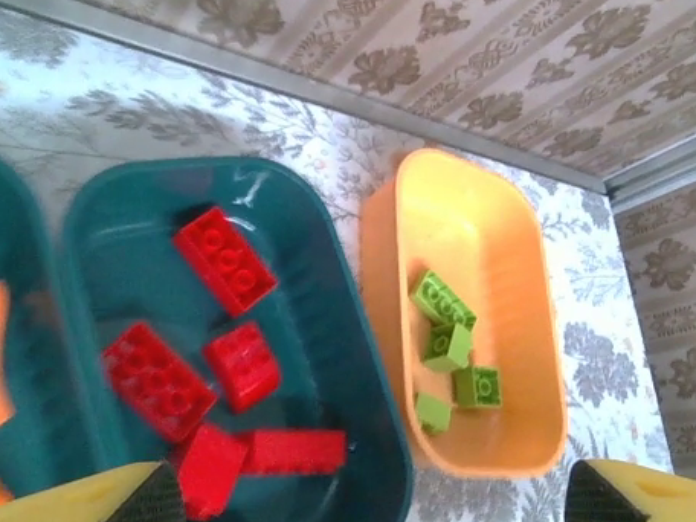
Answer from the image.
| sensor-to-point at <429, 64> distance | 529 millimeters |
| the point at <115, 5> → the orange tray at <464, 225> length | 335 millimeters |
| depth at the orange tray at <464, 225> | 547 millimeters |
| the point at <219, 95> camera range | 447 millimeters |
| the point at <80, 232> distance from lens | 321 millimeters |
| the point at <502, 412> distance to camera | 495 millimeters |
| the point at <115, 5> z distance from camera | 433 millimeters |
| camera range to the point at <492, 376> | 485 millimeters |
